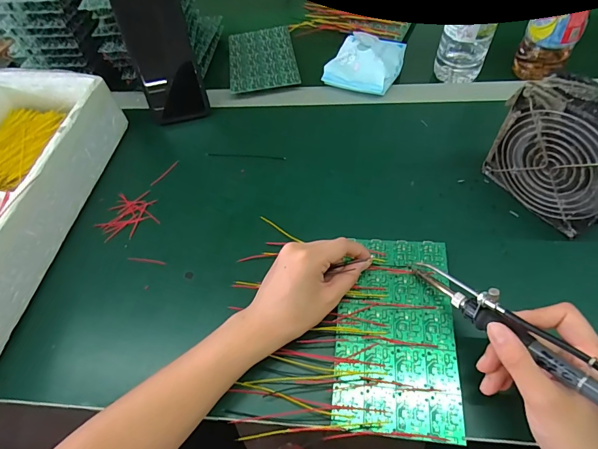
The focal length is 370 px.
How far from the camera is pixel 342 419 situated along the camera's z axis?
0.291m

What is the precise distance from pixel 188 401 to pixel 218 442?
0.907 ft

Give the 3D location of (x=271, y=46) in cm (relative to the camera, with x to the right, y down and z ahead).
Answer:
(-4.5, -28.8, 59.2)

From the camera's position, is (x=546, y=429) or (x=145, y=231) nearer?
(x=546, y=429)

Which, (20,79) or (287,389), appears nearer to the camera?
(287,389)

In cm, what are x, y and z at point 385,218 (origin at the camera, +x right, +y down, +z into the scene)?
(9.5, -0.6, 39.9)

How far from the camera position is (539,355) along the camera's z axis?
0.253m

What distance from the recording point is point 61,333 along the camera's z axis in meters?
0.373

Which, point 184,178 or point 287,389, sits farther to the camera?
point 184,178

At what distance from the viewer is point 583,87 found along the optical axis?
31.8cm

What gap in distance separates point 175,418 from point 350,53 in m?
0.492

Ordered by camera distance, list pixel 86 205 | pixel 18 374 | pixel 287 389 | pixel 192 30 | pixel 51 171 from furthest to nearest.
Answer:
pixel 192 30 → pixel 86 205 → pixel 51 171 → pixel 18 374 → pixel 287 389

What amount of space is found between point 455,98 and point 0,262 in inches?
21.91

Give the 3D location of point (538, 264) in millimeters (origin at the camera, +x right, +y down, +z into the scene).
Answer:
(237, 40, 363)

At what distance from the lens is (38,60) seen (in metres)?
0.544

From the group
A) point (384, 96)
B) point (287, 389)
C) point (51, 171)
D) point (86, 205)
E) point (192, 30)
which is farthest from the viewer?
point (192, 30)

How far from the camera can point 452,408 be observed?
0.289 metres

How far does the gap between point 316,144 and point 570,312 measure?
0.313m

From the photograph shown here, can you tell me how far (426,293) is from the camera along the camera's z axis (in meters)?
0.341

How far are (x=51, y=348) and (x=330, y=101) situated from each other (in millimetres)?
437

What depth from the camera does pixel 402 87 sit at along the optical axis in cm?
51.5

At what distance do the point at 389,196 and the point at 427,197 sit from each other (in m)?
0.043

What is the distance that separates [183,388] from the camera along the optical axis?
0.284 m
